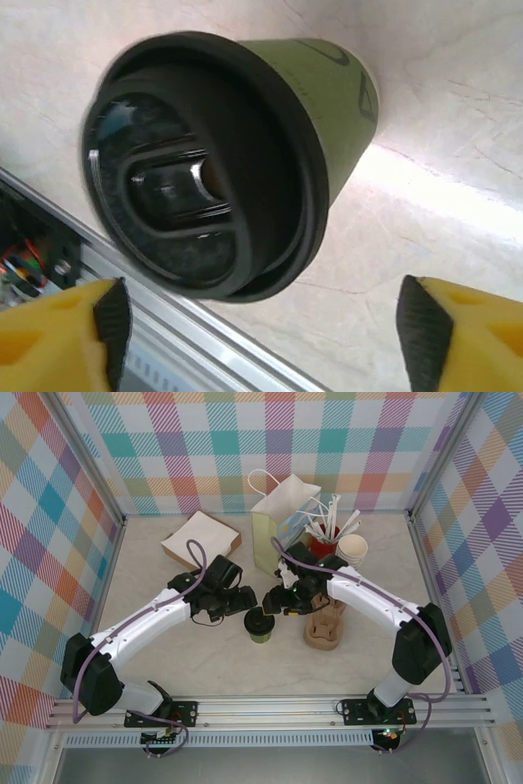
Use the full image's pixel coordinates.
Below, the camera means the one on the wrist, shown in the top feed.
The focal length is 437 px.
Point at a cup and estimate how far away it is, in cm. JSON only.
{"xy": [217, 158], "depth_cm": 10.1}
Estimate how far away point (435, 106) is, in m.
0.197
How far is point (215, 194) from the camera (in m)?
0.121
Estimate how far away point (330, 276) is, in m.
0.257
